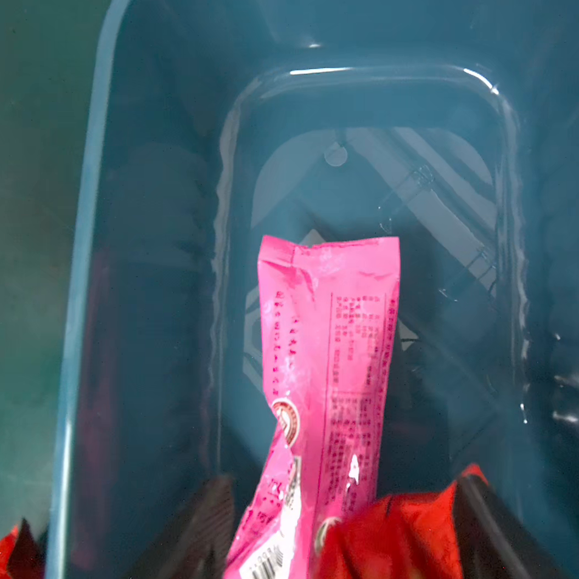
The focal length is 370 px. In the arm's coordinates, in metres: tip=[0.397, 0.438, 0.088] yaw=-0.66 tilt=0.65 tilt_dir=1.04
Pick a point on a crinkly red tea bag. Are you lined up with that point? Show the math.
Crinkly red tea bag: pixel (393, 557)
Going straight down, the gripper lands at: (345, 481)
Gap right in the picture: about 0.014 m
Gap up in the picture: about -0.016 m
Picture right, in the arm's axes = (cos(yaw), sin(yaw)) = (cos(-0.66), sin(-0.66)) = (0.790, -0.613)
Picture up, in the arm's axes = (-sin(yaw), cos(yaw)) = (0.613, 0.790)
Move = gap right * picture right + gap up * picture up = 0.014 * (0.790, -0.613) + (-0.016) * (0.613, 0.790) = (0.001, -0.021) m
Goal = tip + move = (0.397, 0.438) + (0.001, -0.021) = (0.398, 0.417) m
Distance to move = sqrt(0.001^2 + (-0.021)^2) = 0.021 m
Lined up (within 0.02 m)? 0.021 >= 0.02, so no
